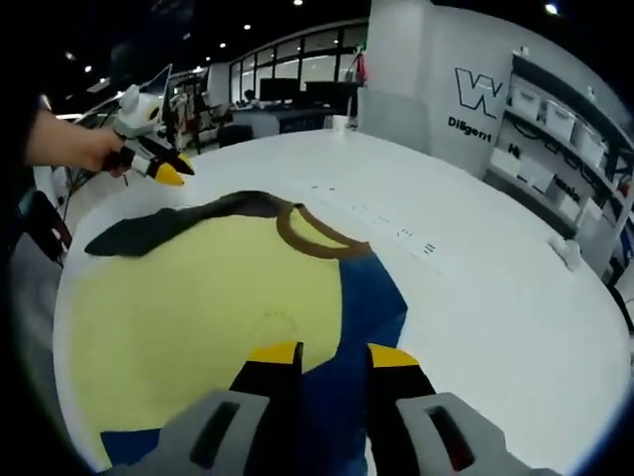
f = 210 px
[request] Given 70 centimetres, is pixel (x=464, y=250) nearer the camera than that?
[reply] Yep.
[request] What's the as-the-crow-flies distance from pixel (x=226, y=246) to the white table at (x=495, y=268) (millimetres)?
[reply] Approximately 390 millimetres.
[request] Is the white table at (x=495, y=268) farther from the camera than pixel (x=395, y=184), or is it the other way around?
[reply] Pixel (x=395, y=184).
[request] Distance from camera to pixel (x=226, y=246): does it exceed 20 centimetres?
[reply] Yep.
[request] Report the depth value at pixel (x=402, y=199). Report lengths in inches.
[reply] Approximately 14.7 inches.
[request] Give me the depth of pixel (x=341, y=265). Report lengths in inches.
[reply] Approximately 9.0 inches.
